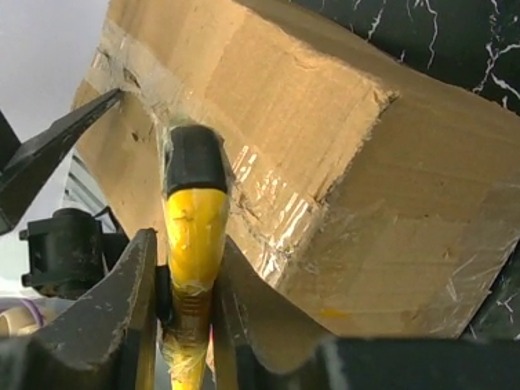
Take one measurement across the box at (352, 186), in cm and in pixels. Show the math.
True size ≈ 29.0 cm
Edge pixels: (93, 61), (505, 260)
Size in pixels = √((505 − 93)² + (260 − 61)²) = 458 px
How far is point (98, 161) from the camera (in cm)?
36.8
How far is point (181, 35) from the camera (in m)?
0.294
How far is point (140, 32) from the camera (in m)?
0.336
